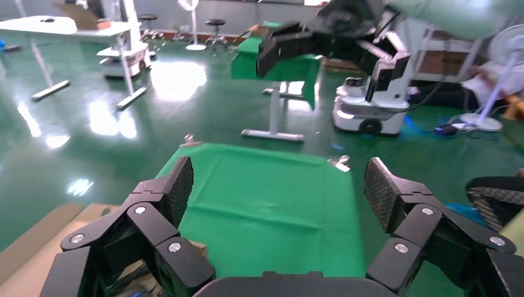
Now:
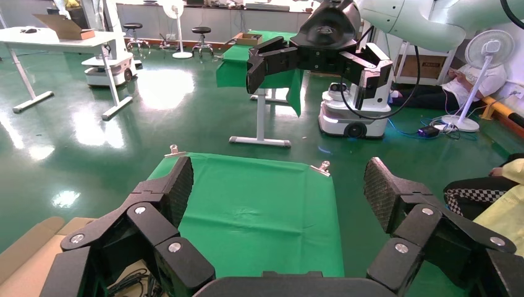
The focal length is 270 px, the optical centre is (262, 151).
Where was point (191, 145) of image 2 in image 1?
[203, 137]
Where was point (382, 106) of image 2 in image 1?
[399, 102]
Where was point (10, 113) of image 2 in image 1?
[28, 101]
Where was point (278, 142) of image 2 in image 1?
[291, 136]
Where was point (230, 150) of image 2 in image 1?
[243, 142]
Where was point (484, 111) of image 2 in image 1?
[507, 110]
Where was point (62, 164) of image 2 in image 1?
[77, 153]
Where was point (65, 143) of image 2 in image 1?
[80, 132]
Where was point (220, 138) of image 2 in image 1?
[232, 131]
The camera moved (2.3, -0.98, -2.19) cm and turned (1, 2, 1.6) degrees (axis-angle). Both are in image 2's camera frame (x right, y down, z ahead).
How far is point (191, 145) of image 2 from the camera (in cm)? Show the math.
Match in image 1: (203, 137)
Lens distortion: small
Without the rotation = (203, 137) rotated by (-1, -2, -1.6) degrees = (193, 143)
Parallax in x = 193 - 191 = 2 px, too small to triangulate
Depth by eye ≈ 229.3 cm
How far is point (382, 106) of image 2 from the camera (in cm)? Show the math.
Match in image 1: (399, 102)
Lens distortion: small
Without the rotation = (399, 102) rotated by (-1, -2, -1.6) degrees = (386, 104)
Parallax in x = 386 - 382 = 4 px, too small to triangulate
Depth by eye ≈ 228.6 cm
